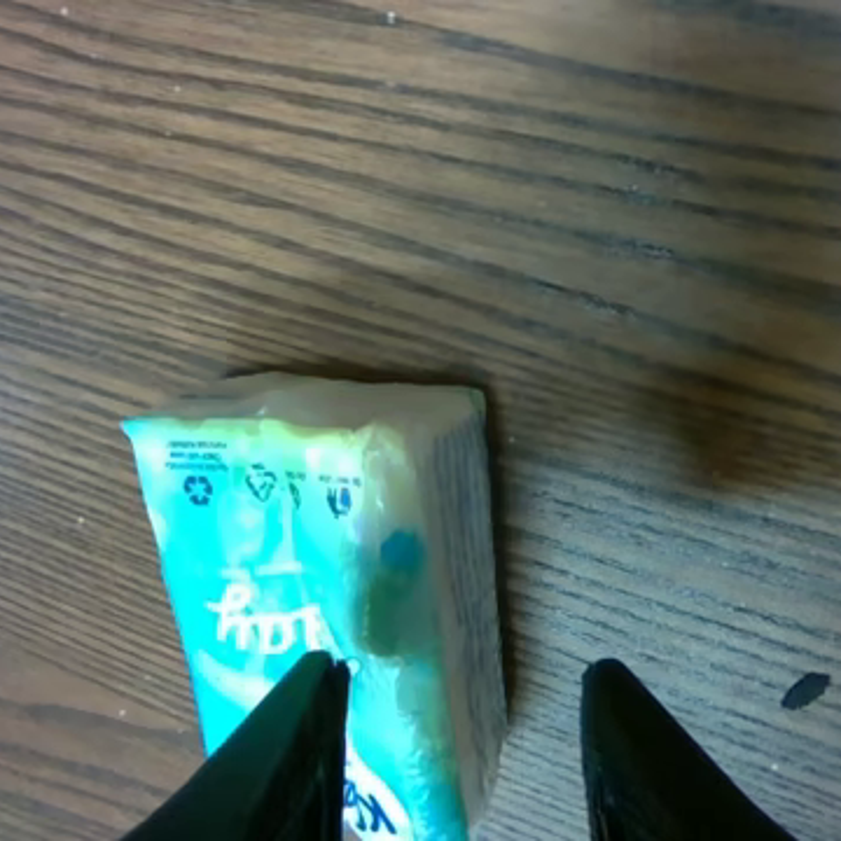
Along the line the hand is pointing, how far ahead of the fingertips does the mint-green packet @ x=314, y=477 lie? I need it in cm.
1.8 centimeters
Is it a move to the right to line the TCP up with the mint-green packet @ x=314, y=477?
A. Yes
B. No
B
Determine, in the wrist camera frame, whether the TCP must shift up or down to point straight at the mint-green packet @ x=314, y=477.
A. up
B. down
A
